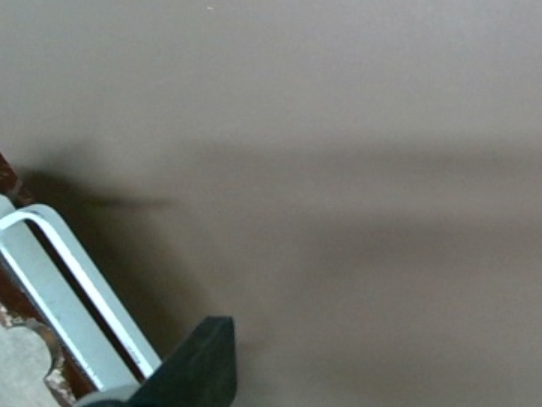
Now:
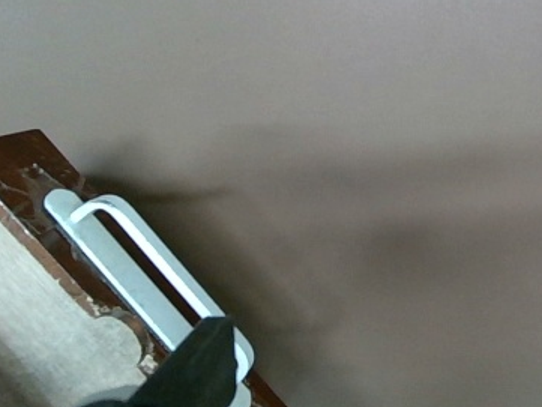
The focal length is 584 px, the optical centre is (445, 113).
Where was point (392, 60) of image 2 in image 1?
[346, 94]
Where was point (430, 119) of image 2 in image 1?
[377, 155]
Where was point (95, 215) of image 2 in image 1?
[24, 222]
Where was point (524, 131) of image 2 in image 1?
[467, 177]
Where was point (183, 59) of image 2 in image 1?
[141, 69]
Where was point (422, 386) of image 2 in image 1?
out of view
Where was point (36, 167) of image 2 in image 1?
out of view
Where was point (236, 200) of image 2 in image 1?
[179, 212]
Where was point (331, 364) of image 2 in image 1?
[255, 382]
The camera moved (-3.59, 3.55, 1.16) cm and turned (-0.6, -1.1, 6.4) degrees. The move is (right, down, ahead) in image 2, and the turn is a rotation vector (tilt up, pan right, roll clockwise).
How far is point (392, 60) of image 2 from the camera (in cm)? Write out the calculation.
Same point in image 1: (346, 94)
Lens distortion: small
With the camera's turn undone = (346, 94) rotated by (0.6, 1.1, -6.4) degrees = (356, 98)
Shift in y = 98 − 60 = 38 px
Pixels from centre = 98 − 113 = -15 px
Depth = (focal length × move down − pixels from centre × move ahead) / shift = (584 × 3.55 − (-15) × 1.16) / 38 = (2073.2 − (-17.4)) / 38 = 2090.6 / 38 = 55.0 cm
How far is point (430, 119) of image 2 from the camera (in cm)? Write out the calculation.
Same point in image 1: (377, 155)
Lens distortion: small
With the camera's turn undone = (377, 155) rotated by (0.6, 1.1, -6.4) degrees = (393, 155)
Shift in x = 393 − 430 = -37 px
Pixels from centre = 393 − 445 = -52 px
Depth = (focal length × move right − pixels from centre × move ahead) / shift = (584 × (-3.59) − (-52) × 1.16) / (-37) = (-2096.56 − (-60.32)) / (-37) = -2036.24 / (-37) = 55.0 cm
